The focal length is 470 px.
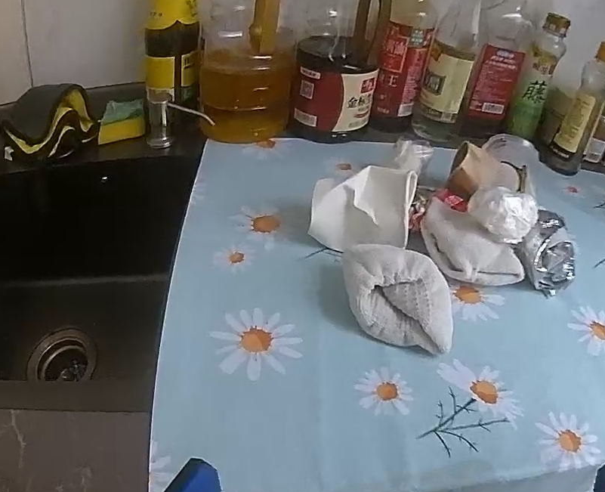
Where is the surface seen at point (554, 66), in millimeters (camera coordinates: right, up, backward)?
(320, 260, -536)

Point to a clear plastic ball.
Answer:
(502,211)

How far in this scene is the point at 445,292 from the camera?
33.2cm

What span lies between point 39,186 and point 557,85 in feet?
2.357

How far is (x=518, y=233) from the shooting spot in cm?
36.7

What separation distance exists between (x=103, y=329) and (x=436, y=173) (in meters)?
0.465

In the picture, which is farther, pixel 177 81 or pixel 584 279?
pixel 177 81

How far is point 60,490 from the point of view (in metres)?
0.247

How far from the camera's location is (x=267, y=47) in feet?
1.598

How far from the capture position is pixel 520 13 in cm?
50.2

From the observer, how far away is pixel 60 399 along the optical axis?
29.5cm

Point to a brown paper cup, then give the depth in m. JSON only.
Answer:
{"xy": [473, 171], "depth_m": 0.418}

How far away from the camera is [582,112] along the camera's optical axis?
512 mm

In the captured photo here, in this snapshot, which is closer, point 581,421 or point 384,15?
point 581,421

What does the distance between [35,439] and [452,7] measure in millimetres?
594

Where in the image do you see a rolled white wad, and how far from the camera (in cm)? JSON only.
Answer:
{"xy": [400, 301], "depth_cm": 33.4}

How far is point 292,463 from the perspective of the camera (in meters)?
0.268

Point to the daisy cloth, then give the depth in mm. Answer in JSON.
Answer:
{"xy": [560, 374], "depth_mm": 321}

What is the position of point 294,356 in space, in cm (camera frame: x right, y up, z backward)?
(-0.7, -7.8, -33.0)

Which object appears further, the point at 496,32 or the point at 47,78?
the point at 47,78

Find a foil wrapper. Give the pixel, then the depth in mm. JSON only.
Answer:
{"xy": [547, 261], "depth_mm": 362}

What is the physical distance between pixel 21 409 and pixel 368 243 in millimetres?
311
